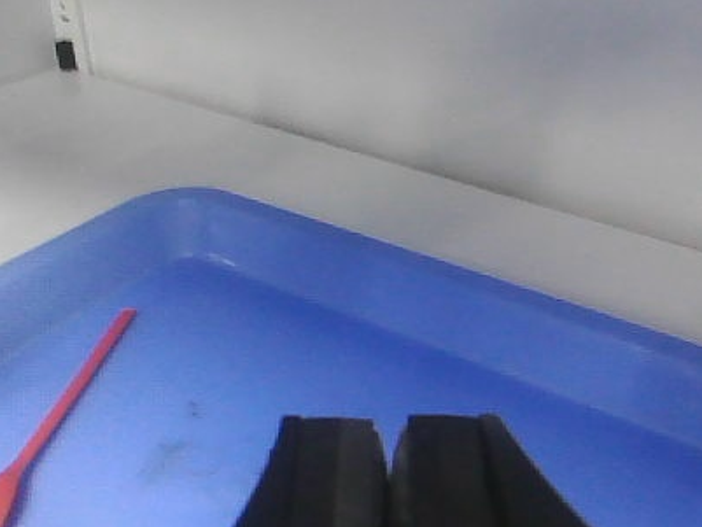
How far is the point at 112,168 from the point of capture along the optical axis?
543 mm

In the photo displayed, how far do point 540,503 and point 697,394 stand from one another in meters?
0.249

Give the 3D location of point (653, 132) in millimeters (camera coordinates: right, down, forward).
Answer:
(158, -69, 444)

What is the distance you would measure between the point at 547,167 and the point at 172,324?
232mm

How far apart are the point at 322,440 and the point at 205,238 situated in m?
0.334

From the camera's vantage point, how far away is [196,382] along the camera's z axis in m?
0.354

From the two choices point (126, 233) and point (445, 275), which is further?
point (126, 233)

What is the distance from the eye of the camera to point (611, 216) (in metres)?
0.479

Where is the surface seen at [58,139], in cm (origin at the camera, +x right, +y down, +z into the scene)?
(-19.3, -8.3, 58.3)

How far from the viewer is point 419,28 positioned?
1.649 feet

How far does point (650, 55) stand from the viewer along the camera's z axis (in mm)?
429

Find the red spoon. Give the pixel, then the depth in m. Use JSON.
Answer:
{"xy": [39, 445], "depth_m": 0.323}

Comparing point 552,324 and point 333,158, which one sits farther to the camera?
point 333,158

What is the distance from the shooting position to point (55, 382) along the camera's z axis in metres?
0.355

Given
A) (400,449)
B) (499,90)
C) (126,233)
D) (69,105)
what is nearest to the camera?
(400,449)

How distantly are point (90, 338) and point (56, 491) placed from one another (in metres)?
0.088

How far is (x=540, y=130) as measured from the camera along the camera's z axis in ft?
1.587

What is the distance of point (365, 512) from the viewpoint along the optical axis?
0.093 meters
